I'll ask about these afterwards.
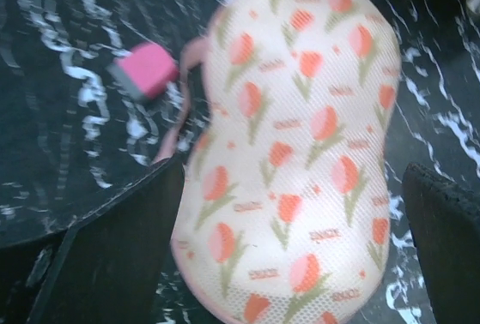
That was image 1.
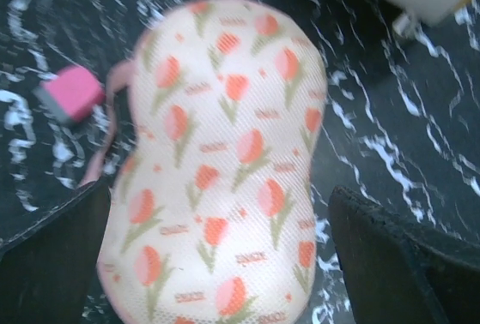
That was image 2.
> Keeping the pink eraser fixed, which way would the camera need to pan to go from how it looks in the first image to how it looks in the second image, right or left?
right
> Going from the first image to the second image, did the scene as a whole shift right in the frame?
no
